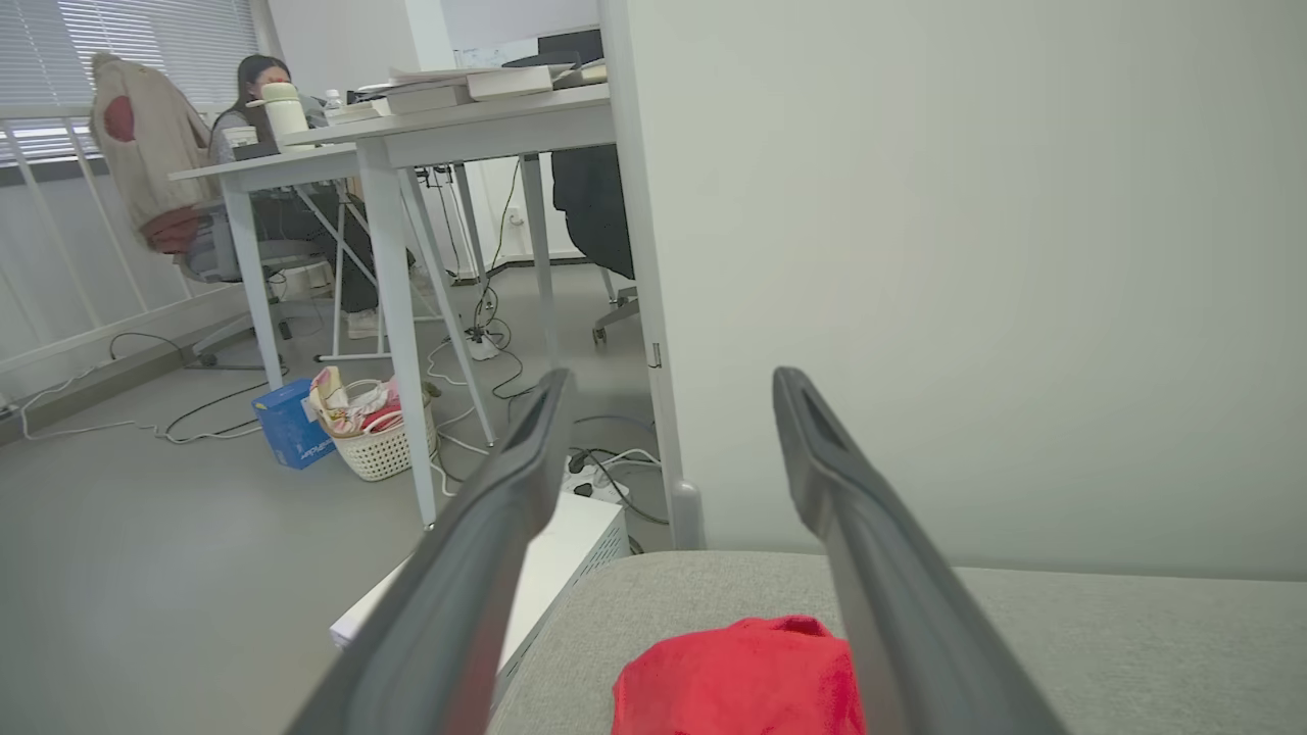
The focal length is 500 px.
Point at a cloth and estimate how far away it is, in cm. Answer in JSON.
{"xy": [746, 677], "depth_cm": 24.8}
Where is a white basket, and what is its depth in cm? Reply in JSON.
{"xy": [374, 452], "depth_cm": 117.7}
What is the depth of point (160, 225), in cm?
169.3
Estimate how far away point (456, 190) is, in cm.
237.9
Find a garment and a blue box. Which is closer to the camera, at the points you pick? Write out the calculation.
Garment: pixel (147, 126), depth ≈ 161.6 cm
Blue box: pixel (301, 445), depth ≈ 127.3 cm
Depths: 127.3 < 161.6
Answer: blue box
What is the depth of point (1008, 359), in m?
0.482
